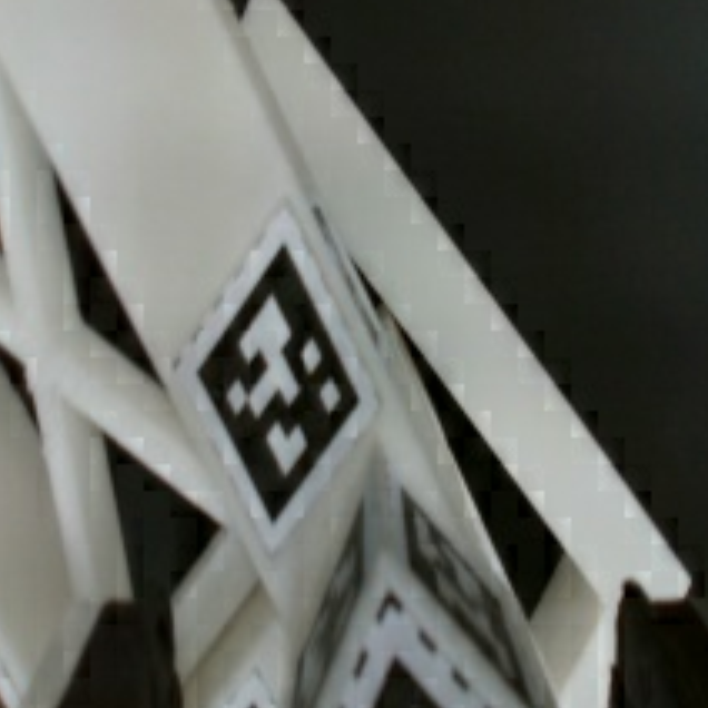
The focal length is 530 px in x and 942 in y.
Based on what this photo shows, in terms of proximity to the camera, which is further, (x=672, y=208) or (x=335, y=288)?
(x=672, y=208)

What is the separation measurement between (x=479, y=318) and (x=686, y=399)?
0.090 metres

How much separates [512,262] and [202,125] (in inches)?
5.01

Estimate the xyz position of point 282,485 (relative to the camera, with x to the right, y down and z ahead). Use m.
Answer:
(-0.013, 0.013, 0.092)

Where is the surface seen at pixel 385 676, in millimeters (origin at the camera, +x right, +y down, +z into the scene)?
(4, 22, 63)

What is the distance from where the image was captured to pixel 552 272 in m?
0.186

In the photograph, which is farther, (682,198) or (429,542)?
(682,198)

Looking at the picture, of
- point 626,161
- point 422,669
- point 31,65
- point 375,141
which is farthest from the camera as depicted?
point 626,161

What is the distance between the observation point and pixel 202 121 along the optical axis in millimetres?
87

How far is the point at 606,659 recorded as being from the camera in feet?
0.559

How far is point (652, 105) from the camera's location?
0.180 metres

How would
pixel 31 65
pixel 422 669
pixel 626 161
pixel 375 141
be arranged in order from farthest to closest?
pixel 626 161
pixel 375 141
pixel 31 65
pixel 422 669

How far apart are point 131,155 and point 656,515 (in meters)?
0.191

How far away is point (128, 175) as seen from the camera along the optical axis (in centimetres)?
8.8

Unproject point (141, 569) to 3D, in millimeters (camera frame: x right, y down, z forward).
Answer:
(-78, 45, 196)

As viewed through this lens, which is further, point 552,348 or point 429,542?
point 552,348

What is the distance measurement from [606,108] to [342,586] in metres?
0.149

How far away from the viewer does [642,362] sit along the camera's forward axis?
0.190 meters

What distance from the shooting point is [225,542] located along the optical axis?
103 millimetres

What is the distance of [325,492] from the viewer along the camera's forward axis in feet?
0.302

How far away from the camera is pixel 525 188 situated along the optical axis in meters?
0.183

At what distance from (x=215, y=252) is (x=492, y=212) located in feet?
0.393

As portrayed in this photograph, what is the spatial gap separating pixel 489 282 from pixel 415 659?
0.439 feet
